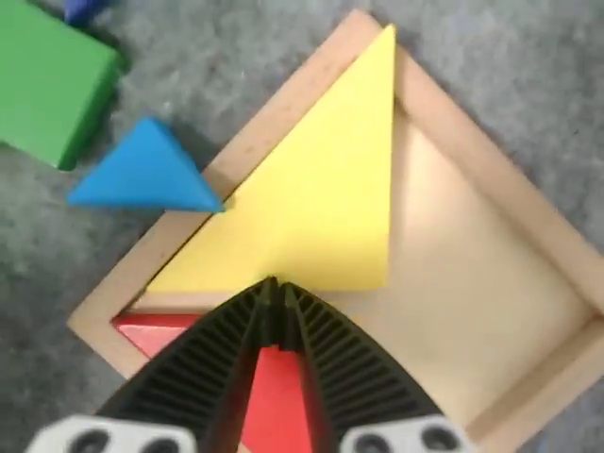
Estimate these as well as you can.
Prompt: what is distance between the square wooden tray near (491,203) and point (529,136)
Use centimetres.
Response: 2.2

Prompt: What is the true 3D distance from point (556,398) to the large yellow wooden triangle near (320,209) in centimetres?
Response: 8.8

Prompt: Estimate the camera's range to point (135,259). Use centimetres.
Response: 11.9

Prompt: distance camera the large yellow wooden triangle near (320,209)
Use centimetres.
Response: 11.6

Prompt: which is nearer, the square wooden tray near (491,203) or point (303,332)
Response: point (303,332)

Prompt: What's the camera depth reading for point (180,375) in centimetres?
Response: 8.6

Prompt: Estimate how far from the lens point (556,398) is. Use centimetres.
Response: 12.3

